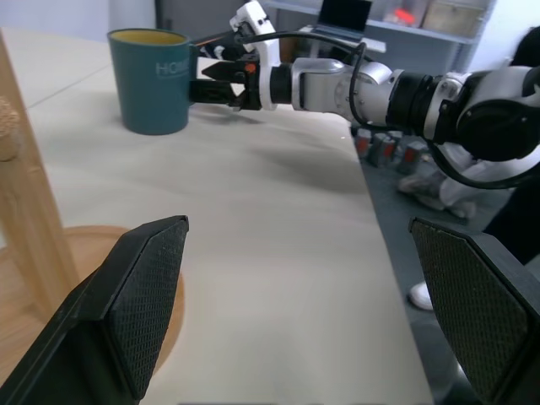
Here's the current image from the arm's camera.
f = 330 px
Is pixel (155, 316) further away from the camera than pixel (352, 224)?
no
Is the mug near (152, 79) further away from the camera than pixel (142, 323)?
yes
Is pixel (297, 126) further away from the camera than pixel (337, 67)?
yes
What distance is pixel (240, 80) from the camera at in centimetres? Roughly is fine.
41
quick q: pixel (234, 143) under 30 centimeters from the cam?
no
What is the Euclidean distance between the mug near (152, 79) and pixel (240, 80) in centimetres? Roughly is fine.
11
